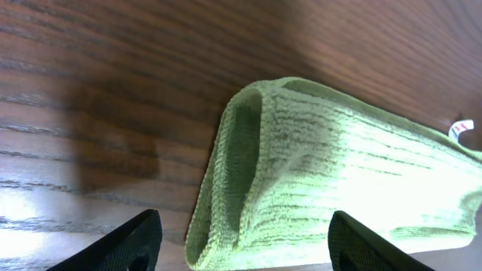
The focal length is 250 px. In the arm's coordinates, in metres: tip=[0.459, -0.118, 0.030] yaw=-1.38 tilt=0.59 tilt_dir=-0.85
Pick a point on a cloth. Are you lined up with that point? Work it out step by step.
Cloth: at (266, 210)
Spot straight below the gripper: (227, 209)
Error right in the image: about 0.018 m
Error up in the image: about -0.003 m
Image right, in the arm's axes = (cos(yaw), sin(yaw)) = (cos(-1.38), sin(-1.38)) = (0.190, -0.982)
Image up, in the arm's axes = (-sin(yaw), cos(yaw)) = (0.982, 0.190)
Move = error right * image right + error up * image up = 0.018 * (0.190, -0.982) + (-0.003) * (0.982, 0.190) = (0.000, -0.018) m
Goal = tip + move = (0.459, -0.118) + (0.000, -0.018) = (0.459, -0.136) m
Distance to move = sqrt(0.000^2 + (-0.018)^2) = 0.018 m
Lined up (within 0.02 m)? 0.018 < 0.02, so yes
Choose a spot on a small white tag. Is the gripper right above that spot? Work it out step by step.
Small white tag: at (464, 125)
Spot straight below the gripper: (227, 209)
Error right in the image: about 0.290 m
Error up in the image: about 0.018 m
Image right, in the arm's axes = (cos(yaw), sin(yaw)) = (cos(-1.38), sin(-1.38)) = (0.190, -0.982)
Image up, in the arm's axes = (-sin(yaw), cos(yaw)) = (0.982, 0.190)
Move = error right * image right + error up * image up = 0.290 * (0.190, -0.982) + 0.018 * (0.982, 0.190) = (0.073, -0.281) m
Goal = tip + move = (0.459, -0.118) + (0.073, -0.281) = (0.532, -0.399) m
Distance to move = sqrt(0.073^2 + (-0.281)^2) = 0.290 m
Lined up (within 0.02 m)? 0.290 >= 0.02, so no
